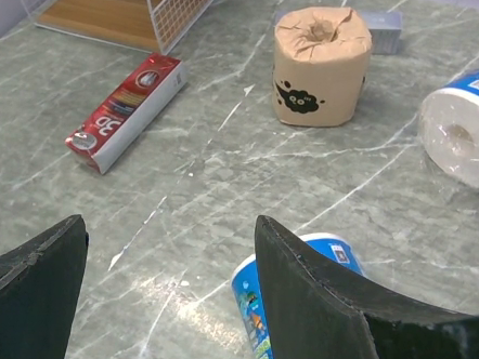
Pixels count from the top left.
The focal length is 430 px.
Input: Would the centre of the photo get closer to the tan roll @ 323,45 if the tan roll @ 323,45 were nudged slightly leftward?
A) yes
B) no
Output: A) yes
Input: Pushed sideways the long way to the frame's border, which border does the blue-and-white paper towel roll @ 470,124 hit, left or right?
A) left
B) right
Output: A) left
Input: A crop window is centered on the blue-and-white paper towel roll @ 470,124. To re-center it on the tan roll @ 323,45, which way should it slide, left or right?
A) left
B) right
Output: A) left
